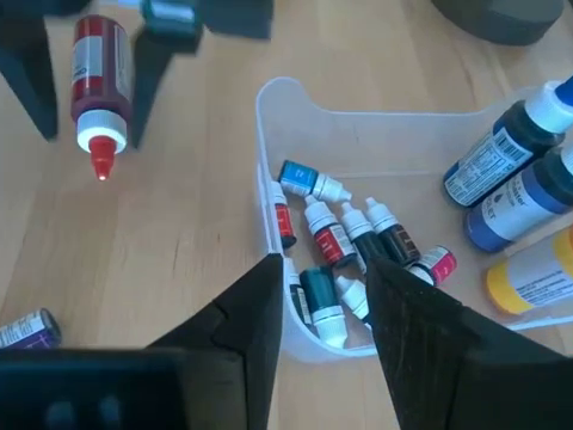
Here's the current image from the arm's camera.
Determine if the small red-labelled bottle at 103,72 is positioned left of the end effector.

yes

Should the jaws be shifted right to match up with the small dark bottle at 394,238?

yes

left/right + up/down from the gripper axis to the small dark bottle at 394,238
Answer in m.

right: 0.054 m, then down: 0.041 m

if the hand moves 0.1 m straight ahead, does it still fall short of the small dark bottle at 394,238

yes

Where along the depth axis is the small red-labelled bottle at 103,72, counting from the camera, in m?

0.239 m

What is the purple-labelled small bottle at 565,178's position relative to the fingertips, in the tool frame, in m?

right: 0.138 m, then up: 0.002 m, then forward: 0.105 m

